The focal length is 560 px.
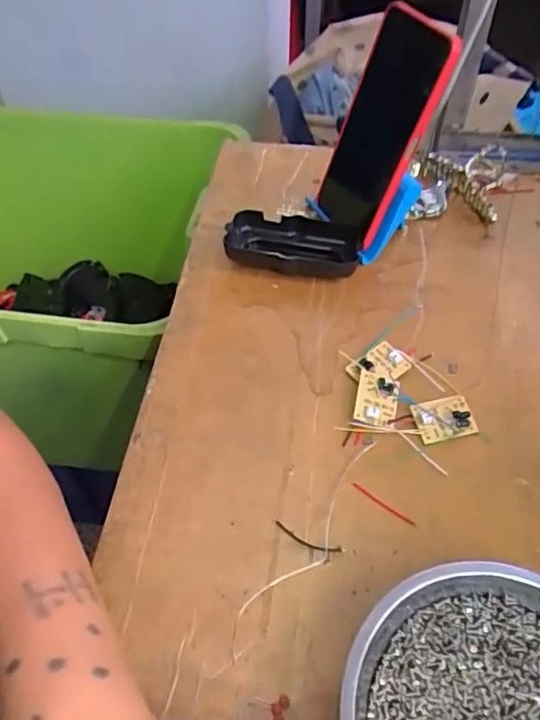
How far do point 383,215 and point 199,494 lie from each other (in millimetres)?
259

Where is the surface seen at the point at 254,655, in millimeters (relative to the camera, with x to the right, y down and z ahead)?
(-8, 157, 290)

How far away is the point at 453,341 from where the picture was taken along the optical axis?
430mm

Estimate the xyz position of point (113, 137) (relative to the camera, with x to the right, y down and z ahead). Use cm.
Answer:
(-21.8, -30.9, 80.2)

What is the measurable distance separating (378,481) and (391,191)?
0.221m

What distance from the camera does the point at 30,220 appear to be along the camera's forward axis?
3.105ft

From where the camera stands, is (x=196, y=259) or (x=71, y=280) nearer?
(x=196, y=259)

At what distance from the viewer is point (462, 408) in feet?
1.248

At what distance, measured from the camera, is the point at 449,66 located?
383 mm

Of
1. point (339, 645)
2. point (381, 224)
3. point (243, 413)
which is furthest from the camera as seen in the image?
point (381, 224)

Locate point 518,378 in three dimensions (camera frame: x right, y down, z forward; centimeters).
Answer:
(18.0, 1.4, 40.5)

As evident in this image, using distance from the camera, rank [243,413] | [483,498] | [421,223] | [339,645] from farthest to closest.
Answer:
[421,223] > [243,413] > [483,498] > [339,645]

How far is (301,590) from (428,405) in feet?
0.503

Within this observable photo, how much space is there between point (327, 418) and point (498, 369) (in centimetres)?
13.6

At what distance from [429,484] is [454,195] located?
31.2cm

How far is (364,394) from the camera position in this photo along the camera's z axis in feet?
1.269

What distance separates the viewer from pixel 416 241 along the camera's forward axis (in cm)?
50.3

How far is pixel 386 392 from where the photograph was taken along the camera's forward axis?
1.277 ft

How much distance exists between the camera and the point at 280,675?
11.15 inches

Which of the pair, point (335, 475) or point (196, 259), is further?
point (196, 259)

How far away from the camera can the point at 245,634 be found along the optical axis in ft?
0.970

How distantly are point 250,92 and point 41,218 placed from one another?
0.397m

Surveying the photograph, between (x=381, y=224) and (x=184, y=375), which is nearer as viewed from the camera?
(x=184, y=375)
